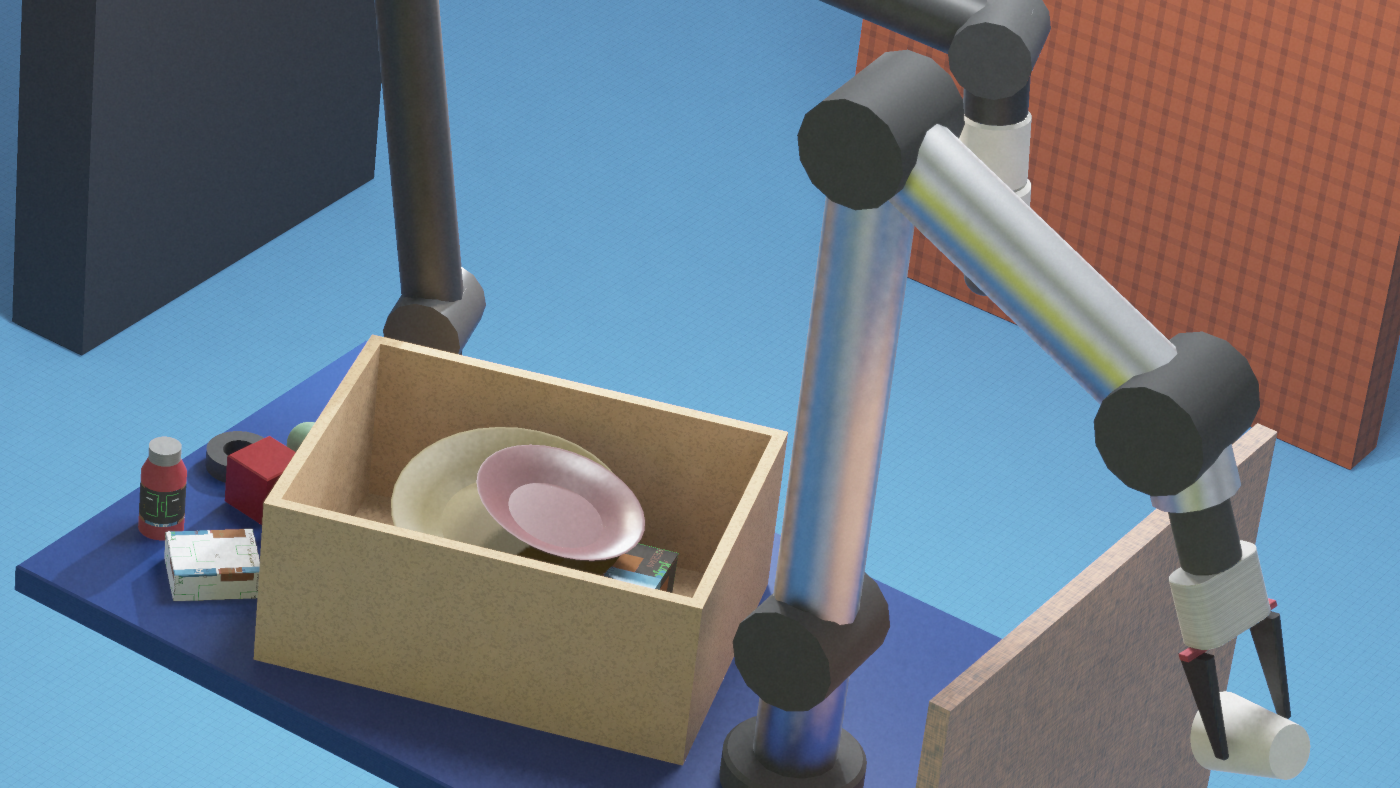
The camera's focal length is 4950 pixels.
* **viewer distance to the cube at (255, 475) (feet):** 15
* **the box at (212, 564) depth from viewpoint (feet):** 15
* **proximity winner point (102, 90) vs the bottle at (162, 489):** bottle at (162, 489)
